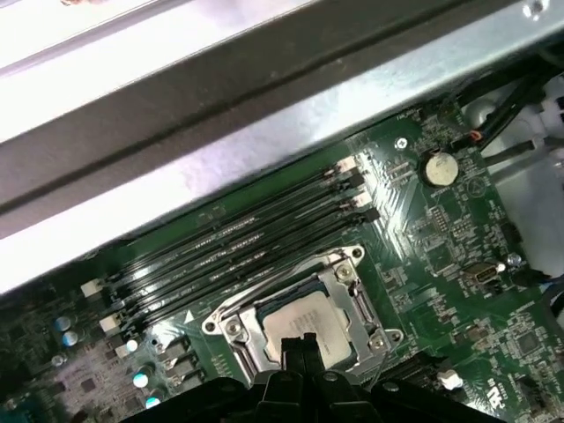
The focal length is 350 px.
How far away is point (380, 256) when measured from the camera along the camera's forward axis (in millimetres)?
207

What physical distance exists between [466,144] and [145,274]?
19.8 cm

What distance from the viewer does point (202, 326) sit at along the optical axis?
198 millimetres

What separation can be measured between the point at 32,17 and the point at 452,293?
302 mm

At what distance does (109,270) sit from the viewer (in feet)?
0.630

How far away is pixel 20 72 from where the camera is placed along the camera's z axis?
8.14 inches

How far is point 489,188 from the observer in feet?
0.697

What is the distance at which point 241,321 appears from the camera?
197 mm

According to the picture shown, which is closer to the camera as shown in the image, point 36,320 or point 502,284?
point 36,320

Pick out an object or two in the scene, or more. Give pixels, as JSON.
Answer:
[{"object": "cpu", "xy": [304, 329]}]

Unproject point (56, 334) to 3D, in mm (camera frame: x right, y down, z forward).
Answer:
(-124, 66, 192)

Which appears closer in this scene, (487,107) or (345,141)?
(345,141)

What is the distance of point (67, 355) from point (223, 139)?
200mm

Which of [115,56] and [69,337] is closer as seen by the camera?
[69,337]

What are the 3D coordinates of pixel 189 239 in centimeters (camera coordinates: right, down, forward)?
(-5.1, 1.3, 19.6)

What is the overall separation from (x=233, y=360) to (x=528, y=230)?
207 millimetres

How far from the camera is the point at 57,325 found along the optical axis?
0.604 feet

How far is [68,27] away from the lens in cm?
20.8
